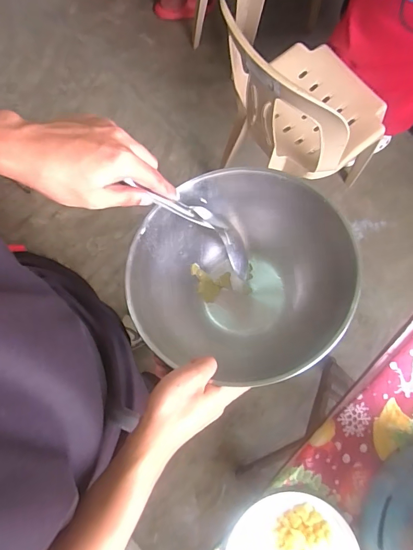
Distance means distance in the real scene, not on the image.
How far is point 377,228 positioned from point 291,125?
2.006 ft

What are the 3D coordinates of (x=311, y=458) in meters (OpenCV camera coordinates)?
(0.172, 0.301, 0.631)

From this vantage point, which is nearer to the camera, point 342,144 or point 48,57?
point 342,144

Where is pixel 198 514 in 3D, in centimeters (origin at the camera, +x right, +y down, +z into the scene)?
(-2.4, 75.8, 122.0)

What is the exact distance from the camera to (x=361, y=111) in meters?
1.128

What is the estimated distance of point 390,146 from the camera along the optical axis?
1.616 meters

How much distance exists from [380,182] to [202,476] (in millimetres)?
1305

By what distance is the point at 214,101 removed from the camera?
5.088ft

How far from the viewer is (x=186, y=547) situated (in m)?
1.220

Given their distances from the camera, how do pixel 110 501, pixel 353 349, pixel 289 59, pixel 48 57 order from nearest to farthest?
pixel 110 501 → pixel 289 59 → pixel 353 349 → pixel 48 57

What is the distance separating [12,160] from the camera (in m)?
0.303

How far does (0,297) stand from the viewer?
26.1 cm

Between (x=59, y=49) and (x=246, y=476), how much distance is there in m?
1.788

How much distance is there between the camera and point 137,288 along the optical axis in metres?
0.446

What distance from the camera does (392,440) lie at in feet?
2.150

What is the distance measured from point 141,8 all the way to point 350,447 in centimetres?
183.0

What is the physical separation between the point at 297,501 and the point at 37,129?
0.621 metres

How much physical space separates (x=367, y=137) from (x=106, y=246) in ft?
2.943

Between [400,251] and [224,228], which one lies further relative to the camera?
[400,251]

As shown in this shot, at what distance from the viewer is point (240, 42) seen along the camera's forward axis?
73.6cm

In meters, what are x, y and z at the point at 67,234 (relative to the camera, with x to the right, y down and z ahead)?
(-0.488, -0.141, 1.350)

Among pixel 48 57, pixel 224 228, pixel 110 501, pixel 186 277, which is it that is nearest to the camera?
pixel 110 501

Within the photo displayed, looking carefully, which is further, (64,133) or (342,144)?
(342,144)
